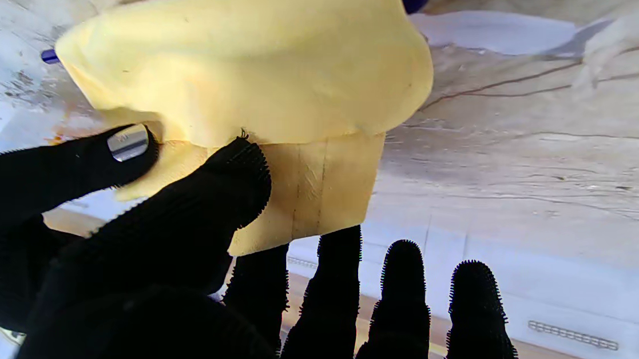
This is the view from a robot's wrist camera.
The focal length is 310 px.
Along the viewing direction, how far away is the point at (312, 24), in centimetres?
roughly 7.8cm
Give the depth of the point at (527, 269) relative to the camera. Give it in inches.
roughly 14.9in
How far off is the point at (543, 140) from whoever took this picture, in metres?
roughly 0.118m
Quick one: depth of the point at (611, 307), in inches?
roughly 13.1in
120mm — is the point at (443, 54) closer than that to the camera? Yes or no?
yes
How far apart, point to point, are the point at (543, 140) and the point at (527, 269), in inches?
roughly 13.1in
